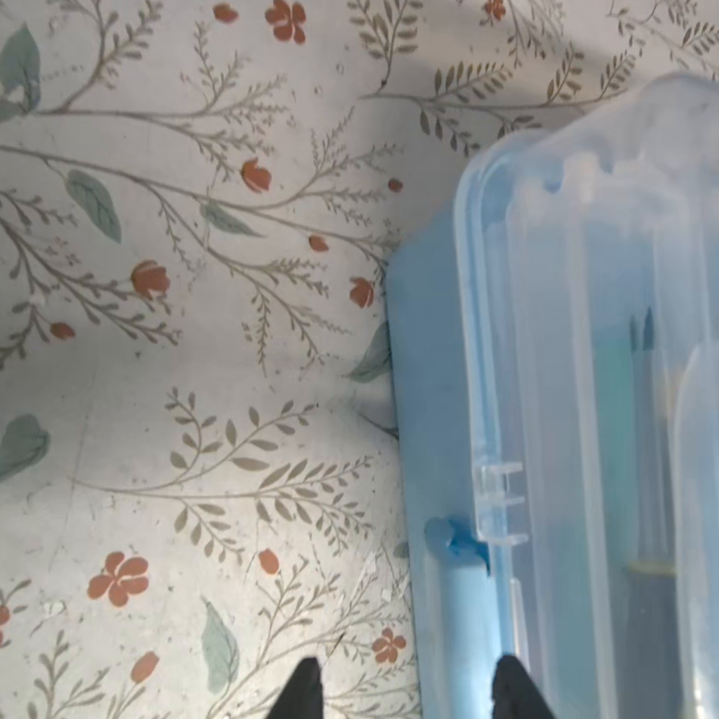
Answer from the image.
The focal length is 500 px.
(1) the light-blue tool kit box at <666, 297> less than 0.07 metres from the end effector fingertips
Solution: no
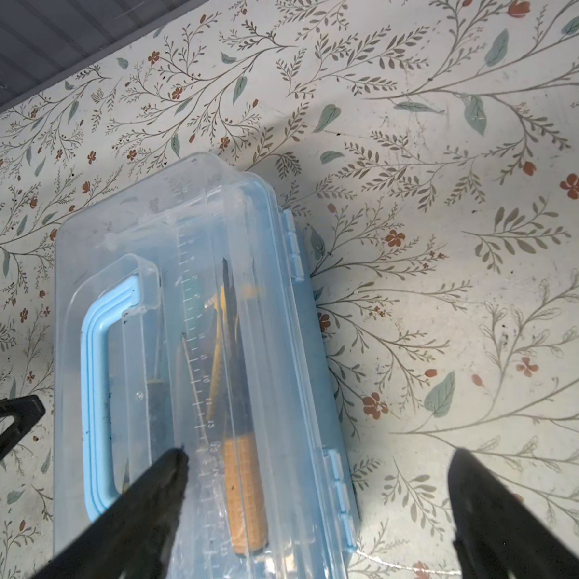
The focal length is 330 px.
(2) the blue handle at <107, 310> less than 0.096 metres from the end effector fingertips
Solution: no
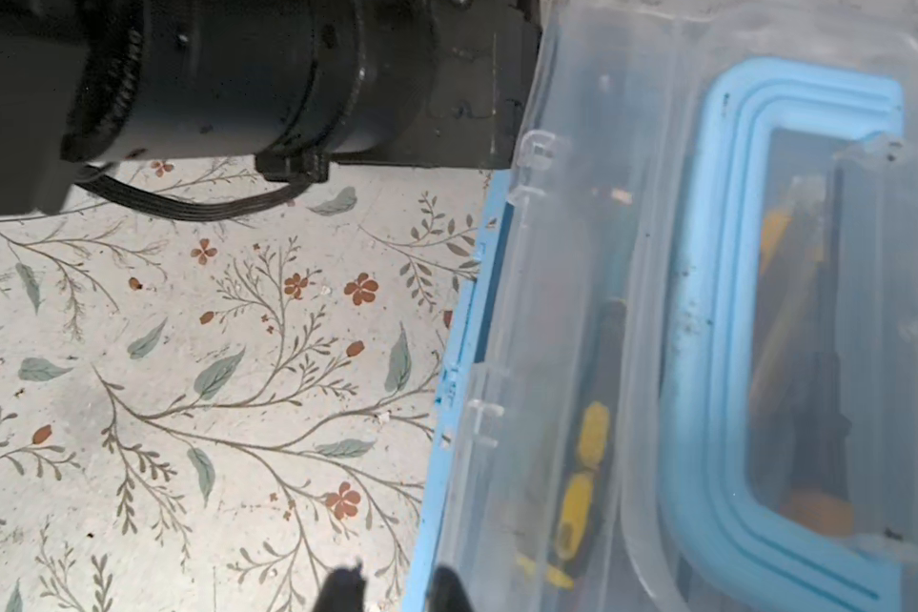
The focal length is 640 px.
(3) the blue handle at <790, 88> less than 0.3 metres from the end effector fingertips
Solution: yes
